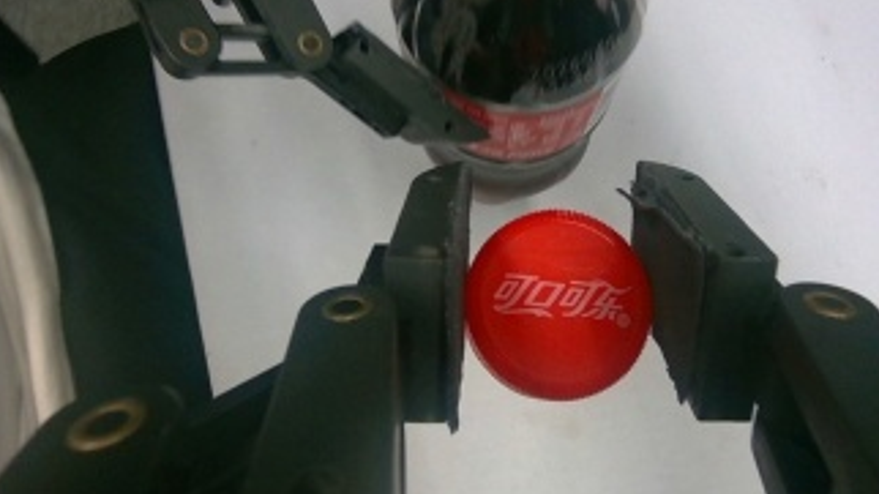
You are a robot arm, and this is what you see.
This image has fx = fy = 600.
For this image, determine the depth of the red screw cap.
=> Roughly 0.079 m from the viewpoint.
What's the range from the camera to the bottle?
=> About 0.119 m from the camera.
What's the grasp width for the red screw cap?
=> I'd estimate 0.025 m.
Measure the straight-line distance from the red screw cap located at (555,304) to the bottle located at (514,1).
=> Close to 0.065 m.
